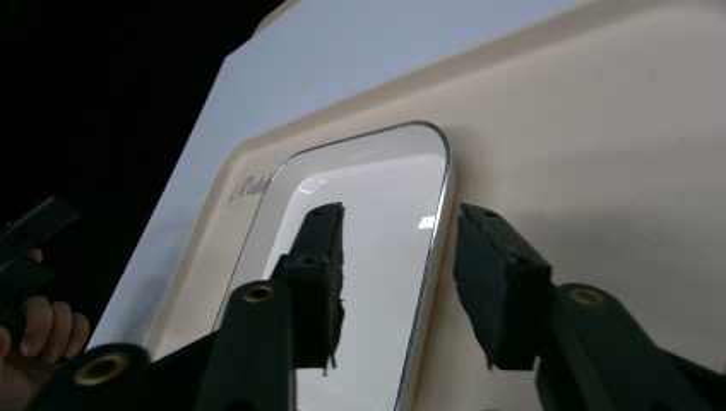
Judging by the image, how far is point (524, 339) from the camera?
0.239ft

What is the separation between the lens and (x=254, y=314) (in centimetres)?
6.3

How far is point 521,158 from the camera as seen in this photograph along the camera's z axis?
154mm

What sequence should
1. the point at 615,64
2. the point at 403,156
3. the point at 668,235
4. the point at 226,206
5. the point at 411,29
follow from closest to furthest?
the point at 668,235 < the point at 615,64 < the point at 403,156 < the point at 411,29 < the point at 226,206

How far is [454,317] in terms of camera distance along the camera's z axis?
14.6cm

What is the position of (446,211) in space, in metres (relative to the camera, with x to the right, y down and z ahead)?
(0.037, 0.003, 0.165)

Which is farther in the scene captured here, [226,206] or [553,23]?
[226,206]

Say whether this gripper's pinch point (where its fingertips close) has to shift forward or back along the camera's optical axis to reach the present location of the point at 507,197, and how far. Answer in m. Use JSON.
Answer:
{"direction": "forward", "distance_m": 0.039}

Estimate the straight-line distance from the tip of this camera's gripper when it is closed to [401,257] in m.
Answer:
0.07

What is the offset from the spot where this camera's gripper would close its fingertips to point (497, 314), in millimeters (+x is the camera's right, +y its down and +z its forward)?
(18, 15, -38)

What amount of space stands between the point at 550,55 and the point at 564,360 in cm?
14.7

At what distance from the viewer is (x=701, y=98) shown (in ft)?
0.39

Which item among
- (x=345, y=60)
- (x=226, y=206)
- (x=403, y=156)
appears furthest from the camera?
(x=226, y=206)

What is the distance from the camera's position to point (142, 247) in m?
0.49

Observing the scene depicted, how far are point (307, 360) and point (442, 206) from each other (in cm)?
10.6

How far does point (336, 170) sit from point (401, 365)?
0.13m

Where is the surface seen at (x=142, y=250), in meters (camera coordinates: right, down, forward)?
(-0.283, 0.059, 0.478)

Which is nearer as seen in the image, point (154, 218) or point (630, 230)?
point (630, 230)

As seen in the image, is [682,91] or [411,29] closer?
[682,91]

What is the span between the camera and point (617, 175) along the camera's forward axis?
126mm

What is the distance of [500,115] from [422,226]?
6.3 centimetres

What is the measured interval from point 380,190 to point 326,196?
0.05 metres

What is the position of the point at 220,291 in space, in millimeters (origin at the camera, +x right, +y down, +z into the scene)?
(-110, 67, 287)

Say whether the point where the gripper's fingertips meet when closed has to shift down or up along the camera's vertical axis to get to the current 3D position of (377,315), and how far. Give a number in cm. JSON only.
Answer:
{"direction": "down", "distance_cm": 4.5}

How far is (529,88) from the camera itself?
0.17 meters

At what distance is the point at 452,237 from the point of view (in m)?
0.16
